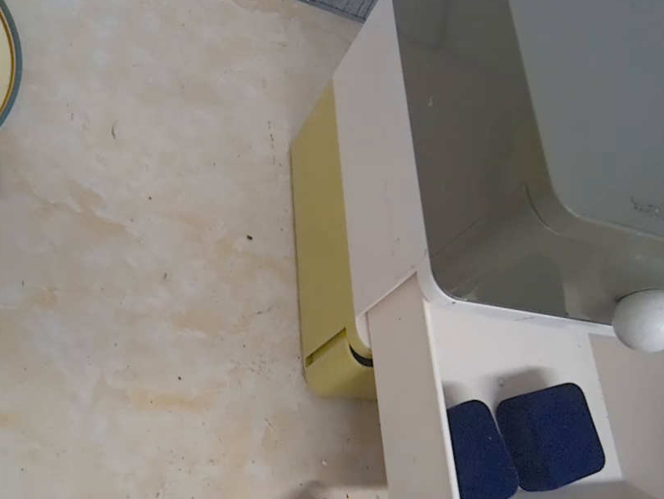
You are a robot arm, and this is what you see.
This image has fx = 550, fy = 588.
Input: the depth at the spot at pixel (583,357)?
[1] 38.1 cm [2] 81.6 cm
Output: [1]
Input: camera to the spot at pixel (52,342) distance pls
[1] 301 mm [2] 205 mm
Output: [1]
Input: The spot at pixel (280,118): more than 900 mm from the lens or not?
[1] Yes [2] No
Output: [2]
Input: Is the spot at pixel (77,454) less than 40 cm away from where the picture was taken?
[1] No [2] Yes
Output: [2]
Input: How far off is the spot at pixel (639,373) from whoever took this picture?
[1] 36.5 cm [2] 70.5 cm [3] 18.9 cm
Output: [1]
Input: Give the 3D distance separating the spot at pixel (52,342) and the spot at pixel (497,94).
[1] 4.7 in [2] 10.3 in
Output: [2]
